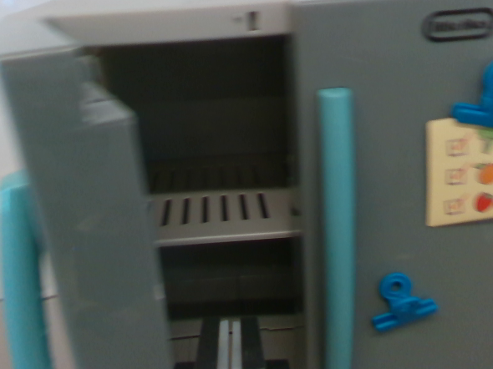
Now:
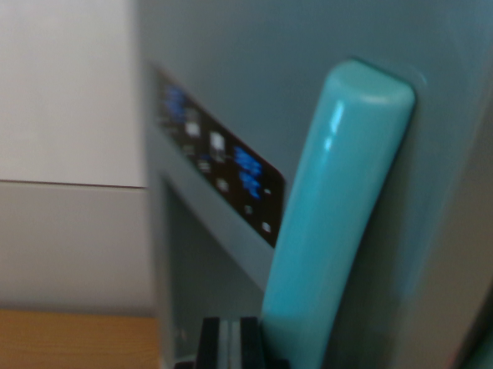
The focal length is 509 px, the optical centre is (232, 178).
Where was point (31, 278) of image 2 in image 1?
out of view
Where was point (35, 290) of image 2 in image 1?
out of view
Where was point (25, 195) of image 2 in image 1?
out of view
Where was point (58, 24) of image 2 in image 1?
out of view
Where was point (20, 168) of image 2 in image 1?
out of view
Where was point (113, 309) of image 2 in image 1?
out of view
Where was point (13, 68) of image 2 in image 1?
out of view
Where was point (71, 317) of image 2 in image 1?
out of view
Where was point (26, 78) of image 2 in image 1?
out of view
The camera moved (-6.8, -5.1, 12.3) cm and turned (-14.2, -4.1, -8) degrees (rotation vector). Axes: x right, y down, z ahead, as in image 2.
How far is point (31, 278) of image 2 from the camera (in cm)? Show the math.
Same point in image 1: out of view, so can't triangulate
Estimated depth: about 58.8 cm
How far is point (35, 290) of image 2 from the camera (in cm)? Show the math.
Same point in image 1: out of view, so can't triangulate
Estimated depth: about 59.9 cm
